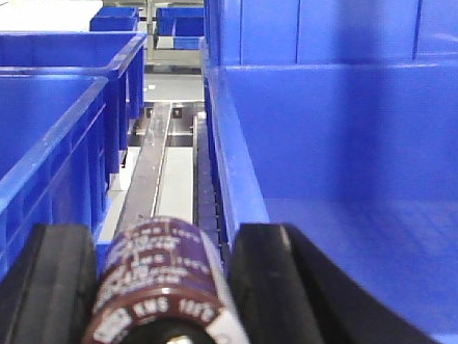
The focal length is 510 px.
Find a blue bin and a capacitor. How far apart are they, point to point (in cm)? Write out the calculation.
Blue bin: pixel (349, 159), depth ≈ 58.6 cm
Capacitor: pixel (167, 315), depth ≈ 8.8 cm
Difference in the image plane ≈ 21.5 cm
Depth difference = 58.6 - 8.8 = 49.8 cm
Distance = √(difference in the image plane² + depth difference²) = √(21.5² + 49.8²) = 54.2 cm
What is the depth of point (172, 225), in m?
0.118
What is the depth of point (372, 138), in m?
0.576
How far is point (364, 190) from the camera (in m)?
0.596
